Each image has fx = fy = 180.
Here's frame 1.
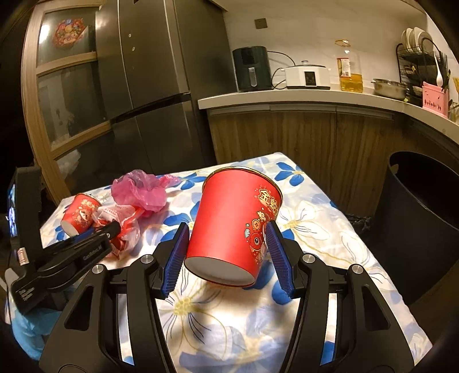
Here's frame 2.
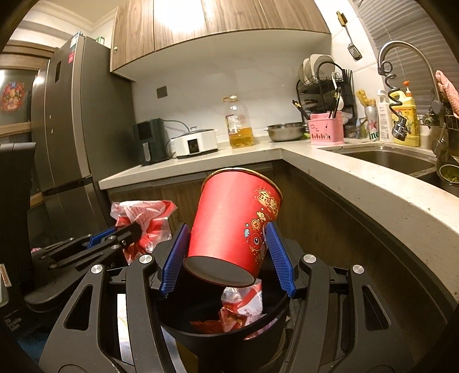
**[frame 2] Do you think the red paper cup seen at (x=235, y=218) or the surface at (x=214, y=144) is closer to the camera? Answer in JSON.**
{"estimate": "red paper cup seen at (x=235, y=218)"}

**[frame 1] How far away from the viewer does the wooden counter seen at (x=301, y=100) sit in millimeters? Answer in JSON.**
{"estimate_mm": 607}

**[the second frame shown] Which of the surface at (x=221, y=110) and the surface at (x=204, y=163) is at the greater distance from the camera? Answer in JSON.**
{"estimate": "surface at (x=221, y=110)"}

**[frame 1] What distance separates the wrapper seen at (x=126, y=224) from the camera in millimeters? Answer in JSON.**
{"estimate_mm": 193}

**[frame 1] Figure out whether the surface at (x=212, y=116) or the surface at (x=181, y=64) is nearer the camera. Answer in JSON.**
{"estimate": "surface at (x=181, y=64)"}

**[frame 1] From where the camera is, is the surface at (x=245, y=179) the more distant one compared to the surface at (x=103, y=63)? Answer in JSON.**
{"estimate": false}

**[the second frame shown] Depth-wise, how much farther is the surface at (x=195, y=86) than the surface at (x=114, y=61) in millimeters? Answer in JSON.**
{"estimate_mm": 366}

